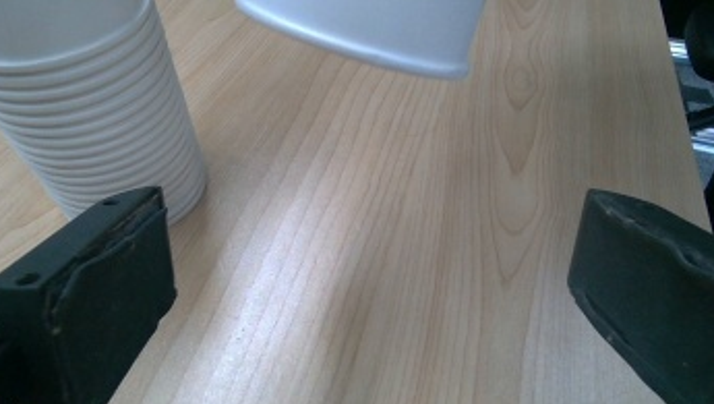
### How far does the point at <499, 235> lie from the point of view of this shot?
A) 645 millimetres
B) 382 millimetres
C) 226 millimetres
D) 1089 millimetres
C

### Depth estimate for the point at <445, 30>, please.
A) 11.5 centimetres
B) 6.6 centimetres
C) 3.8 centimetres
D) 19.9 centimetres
A

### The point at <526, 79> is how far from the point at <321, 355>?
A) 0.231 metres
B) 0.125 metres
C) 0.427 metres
A

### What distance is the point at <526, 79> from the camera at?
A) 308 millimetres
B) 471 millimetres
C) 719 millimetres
A

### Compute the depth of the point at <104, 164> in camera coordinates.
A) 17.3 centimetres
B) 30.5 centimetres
A

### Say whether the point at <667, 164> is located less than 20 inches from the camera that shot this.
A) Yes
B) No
A

